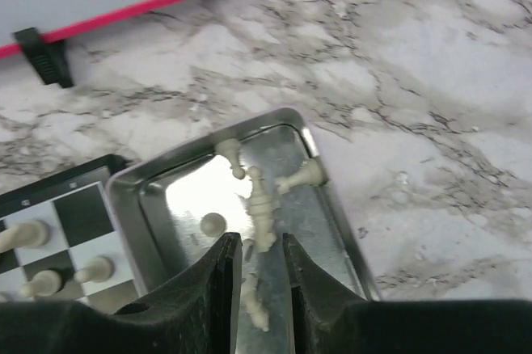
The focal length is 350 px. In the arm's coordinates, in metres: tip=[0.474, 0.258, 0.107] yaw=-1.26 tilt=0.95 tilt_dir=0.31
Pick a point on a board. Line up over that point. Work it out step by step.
Board: pixel (62, 201)
Going straight down, the gripper lands at: (265, 234)
Gap right in the picture ~ -0.126 m
Gap up in the picture ~ 0.022 m
Picture right, in the arm's axes = (cos(yaw), sin(yaw)) = (cos(-1.26), sin(-1.26)) = (0.306, -0.952)
Picture up, in the arm's axes = (-sin(yaw), cos(yaw)) = (0.952, 0.306)
Move = gap right * picture right + gap up * picture up = -0.126 * (0.306, -0.952) + 0.022 * (0.952, 0.306) = (-0.018, 0.127) m
New position = tip + move = (0.474, 0.258) + (-0.018, 0.127) = (0.456, 0.385) m
Distance to move = sqrt((-0.018)**2 + 0.127**2) = 0.128 m
Already lined up (within 0.02 m)? 0.128 >= 0.02, so no
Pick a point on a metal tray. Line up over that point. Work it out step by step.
Metal tray: pixel (181, 186)
Going straight down, the gripper lands at: (265, 234)
Gap right in the picture ~ -0.055 m
Gap up in the picture ~ 0.031 m
Picture right, in the arm's axes = (cos(yaw), sin(yaw)) = (cos(-1.26), sin(-1.26)) = (0.306, -0.952)
Picture up, in the arm's axes = (-sin(yaw), cos(yaw)) = (0.952, 0.306)
Move = gap right * picture right + gap up * picture up = -0.055 * (0.306, -0.952) + 0.031 * (0.952, 0.306) = (0.013, 0.062) m
New position = tip + move = (0.474, 0.258) + (0.013, 0.062) = (0.487, 0.320) m
Distance to move = sqrt(0.013**2 + 0.062**2) = 0.063 m
Already lined up (within 0.02 m)? 0.063 >= 0.02, so no
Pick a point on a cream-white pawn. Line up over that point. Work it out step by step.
Cream-white pawn: pixel (310, 175)
Going straight down, the gripper lands at: (265, 234)
Gap right in the picture ~ 0.028 m
Gap up in the picture ~ 0.035 m
Picture right, in the arm's axes = (cos(yaw), sin(yaw)) = (cos(-1.26), sin(-1.26)) = (0.306, -0.952)
Picture up, in the arm's axes = (-sin(yaw), cos(yaw)) = (0.952, 0.306)
Move = gap right * picture right + gap up * picture up = 0.028 * (0.306, -0.952) + 0.035 * (0.952, 0.306) = (0.042, -0.016) m
New position = tip + move = (0.474, 0.258) + (0.042, -0.016) = (0.516, 0.242) m
Distance to move = sqrt(0.042**2 + (-0.016)**2) = 0.045 m
Already lined up (within 0.02 m)? 0.045 >= 0.02, so no
